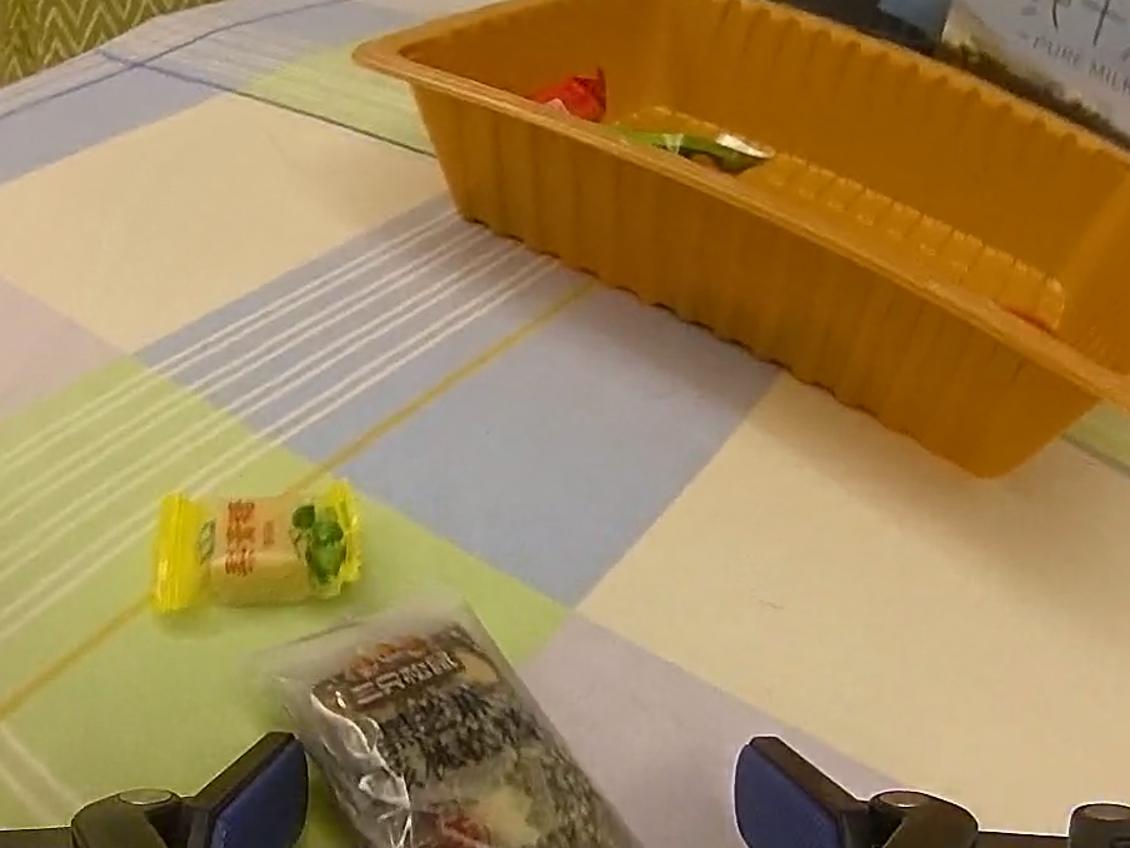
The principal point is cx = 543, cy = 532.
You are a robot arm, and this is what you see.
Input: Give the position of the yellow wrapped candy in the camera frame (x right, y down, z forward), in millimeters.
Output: (-56, 5, 190)
